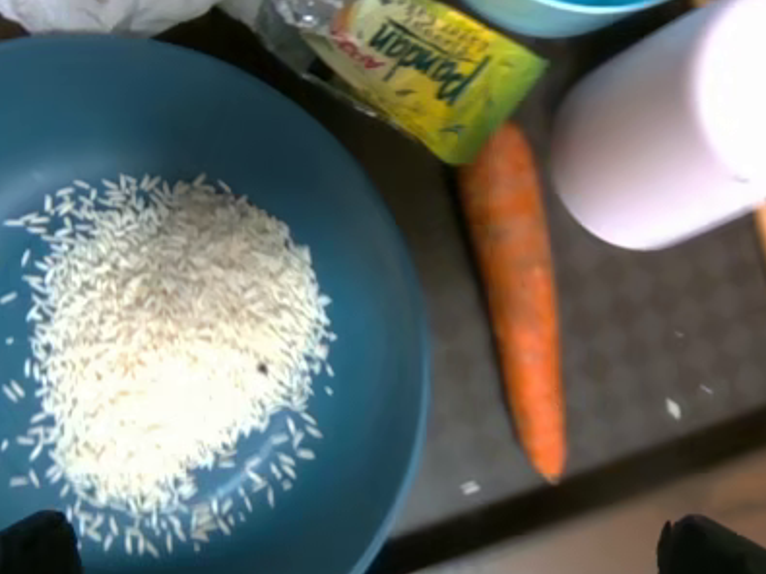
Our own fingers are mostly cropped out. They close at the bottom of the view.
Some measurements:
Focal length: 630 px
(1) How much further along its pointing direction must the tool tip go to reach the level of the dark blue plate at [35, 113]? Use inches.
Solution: 5.8 in more.
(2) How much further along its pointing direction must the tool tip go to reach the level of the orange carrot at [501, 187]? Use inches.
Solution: 5.9 in more.
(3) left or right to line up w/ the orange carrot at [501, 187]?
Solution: Right, judging by the image.
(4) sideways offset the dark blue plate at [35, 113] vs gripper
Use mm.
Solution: Around 110 mm left.
